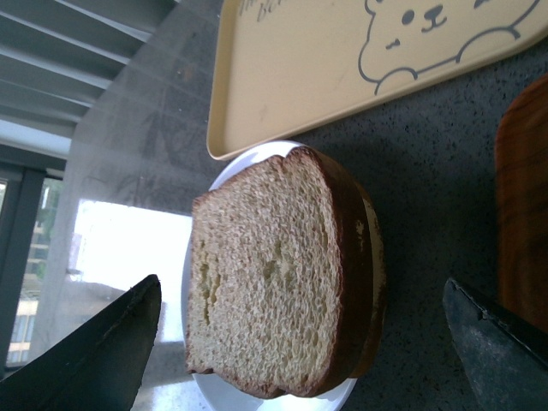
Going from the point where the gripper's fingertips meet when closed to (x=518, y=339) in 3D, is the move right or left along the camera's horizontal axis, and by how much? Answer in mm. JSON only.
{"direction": "right", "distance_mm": 45}

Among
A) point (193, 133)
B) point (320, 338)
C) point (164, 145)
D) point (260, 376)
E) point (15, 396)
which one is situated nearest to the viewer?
point (15, 396)

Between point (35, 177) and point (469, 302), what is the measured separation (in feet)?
4.931

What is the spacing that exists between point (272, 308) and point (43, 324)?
3.317 feet

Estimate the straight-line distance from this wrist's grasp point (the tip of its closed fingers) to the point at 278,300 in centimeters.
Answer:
4.8

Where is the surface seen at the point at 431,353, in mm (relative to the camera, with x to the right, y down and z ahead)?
(77, 70, 166)

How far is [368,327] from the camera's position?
0.133m

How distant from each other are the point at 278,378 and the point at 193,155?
32.3 centimetres

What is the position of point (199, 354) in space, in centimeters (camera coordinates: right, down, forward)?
(-4.1, 7.9, 18.6)

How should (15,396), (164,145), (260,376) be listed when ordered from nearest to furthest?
(15,396)
(260,376)
(164,145)

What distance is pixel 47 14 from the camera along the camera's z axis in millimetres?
620

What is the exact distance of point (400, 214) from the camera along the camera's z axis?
0.193 metres

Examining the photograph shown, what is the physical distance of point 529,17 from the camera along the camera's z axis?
0.158 metres

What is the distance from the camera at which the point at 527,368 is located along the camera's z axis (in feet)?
0.233

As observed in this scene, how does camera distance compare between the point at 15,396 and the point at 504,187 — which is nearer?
the point at 15,396

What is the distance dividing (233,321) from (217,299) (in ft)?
0.064

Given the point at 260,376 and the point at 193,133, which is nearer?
the point at 260,376

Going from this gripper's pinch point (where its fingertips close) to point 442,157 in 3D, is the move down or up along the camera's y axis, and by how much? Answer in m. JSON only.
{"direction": "up", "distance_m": 0.050}

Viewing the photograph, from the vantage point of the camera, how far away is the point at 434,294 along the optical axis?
0.170m

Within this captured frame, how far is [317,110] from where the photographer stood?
0.260 m

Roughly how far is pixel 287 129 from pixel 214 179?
12.1 centimetres

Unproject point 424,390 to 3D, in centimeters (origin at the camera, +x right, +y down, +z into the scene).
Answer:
(7.3, 8.8, 16.5)

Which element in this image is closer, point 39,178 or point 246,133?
point 246,133

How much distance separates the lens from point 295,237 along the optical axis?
14.1 cm

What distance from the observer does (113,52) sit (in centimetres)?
71.8

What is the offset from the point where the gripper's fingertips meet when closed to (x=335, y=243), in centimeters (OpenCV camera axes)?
(1.4, -1.0, 2.5)

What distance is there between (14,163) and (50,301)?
23.30 inches
